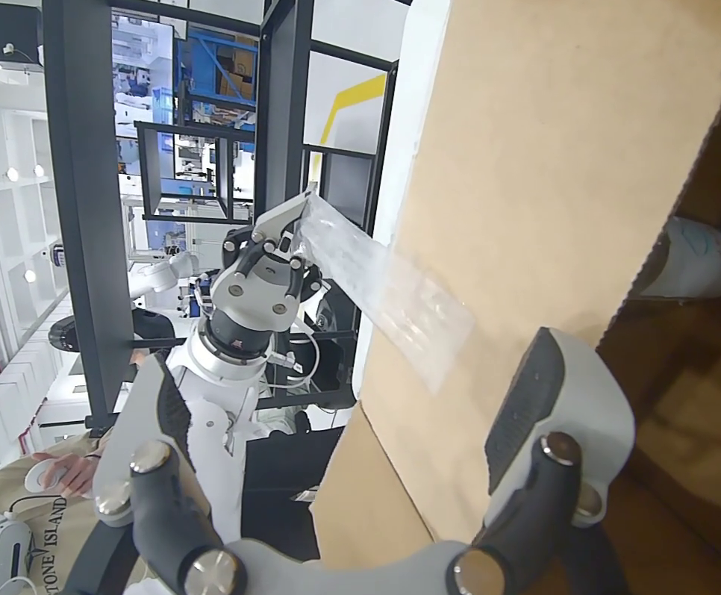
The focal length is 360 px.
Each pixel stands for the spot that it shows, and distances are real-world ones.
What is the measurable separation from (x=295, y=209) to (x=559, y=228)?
0.657 feet

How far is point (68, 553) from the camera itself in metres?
0.70

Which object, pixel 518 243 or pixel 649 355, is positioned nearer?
pixel 518 243

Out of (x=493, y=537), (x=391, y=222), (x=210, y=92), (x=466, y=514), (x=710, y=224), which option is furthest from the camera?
(x=210, y=92)

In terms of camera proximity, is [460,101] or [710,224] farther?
[710,224]

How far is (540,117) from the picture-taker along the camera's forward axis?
114mm

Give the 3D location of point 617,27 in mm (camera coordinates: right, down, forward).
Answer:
(67, -70, 88)

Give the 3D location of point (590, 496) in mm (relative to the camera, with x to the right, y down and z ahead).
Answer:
(47, 41, 70)

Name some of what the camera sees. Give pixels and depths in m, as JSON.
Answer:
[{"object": "white cylinder", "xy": [700, 263], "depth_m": 0.150}]

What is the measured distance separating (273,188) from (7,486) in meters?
0.90

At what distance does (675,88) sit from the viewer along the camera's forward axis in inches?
3.00

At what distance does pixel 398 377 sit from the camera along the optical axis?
19.2 centimetres

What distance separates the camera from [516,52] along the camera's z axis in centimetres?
12.2

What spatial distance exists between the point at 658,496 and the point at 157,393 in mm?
283

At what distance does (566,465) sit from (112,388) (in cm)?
80.2

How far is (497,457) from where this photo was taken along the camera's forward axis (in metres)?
0.08

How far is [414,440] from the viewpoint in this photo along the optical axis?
175 millimetres

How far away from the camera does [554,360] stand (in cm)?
8.4
